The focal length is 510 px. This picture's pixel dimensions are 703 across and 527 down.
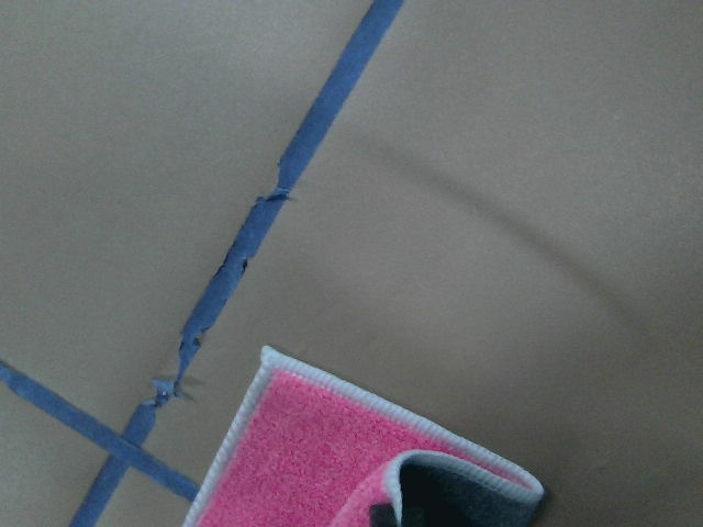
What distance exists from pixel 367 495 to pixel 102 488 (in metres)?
0.12

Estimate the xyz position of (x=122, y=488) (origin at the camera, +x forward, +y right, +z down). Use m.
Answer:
(0.221, -0.100, 0.099)

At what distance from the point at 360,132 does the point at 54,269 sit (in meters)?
0.14

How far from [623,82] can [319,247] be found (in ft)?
0.42

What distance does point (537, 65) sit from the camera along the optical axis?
0.18 m

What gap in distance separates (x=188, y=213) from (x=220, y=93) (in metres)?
0.05

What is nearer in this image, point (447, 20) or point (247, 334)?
point (447, 20)

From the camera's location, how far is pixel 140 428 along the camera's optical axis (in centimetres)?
21.7

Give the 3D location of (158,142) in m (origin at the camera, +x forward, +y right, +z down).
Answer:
(0.201, -0.077, -0.047)

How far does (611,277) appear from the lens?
192 mm

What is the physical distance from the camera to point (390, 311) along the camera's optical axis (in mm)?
201

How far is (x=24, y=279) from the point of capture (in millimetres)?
213

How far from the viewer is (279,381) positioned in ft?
0.67

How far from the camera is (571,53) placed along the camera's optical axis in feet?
0.60

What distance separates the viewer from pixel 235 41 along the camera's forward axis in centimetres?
19.3

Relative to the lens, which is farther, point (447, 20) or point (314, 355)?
point (314, 355)

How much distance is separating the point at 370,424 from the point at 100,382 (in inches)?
4.56

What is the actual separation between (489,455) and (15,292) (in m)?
0.21

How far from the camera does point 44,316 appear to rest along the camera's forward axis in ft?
0.70

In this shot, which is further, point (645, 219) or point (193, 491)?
point (193, 491)

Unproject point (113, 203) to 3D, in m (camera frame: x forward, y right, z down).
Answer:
(0.205, -0.097, -0.024)
